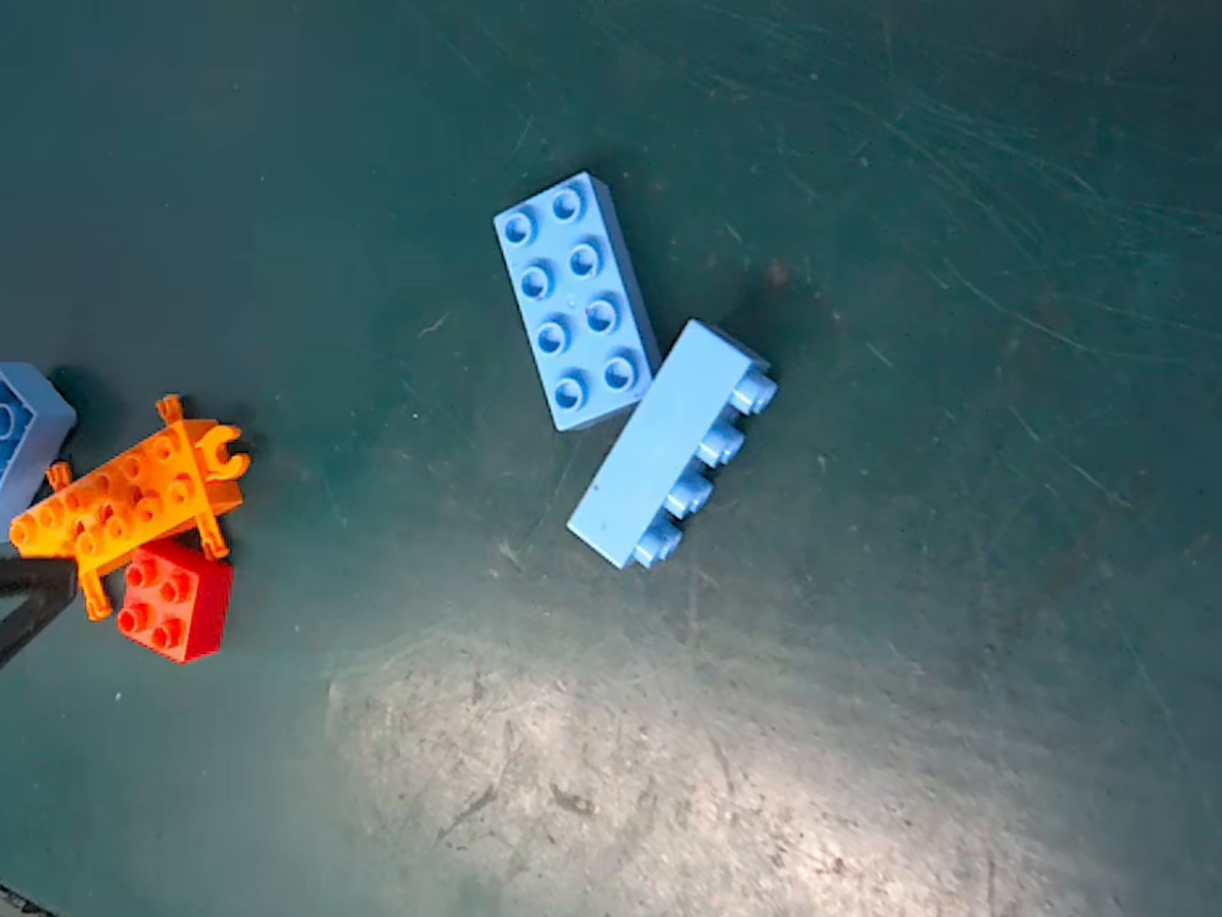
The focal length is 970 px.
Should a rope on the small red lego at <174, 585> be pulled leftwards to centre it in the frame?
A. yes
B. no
B. no
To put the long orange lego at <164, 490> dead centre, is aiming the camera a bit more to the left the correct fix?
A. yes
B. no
A. yes
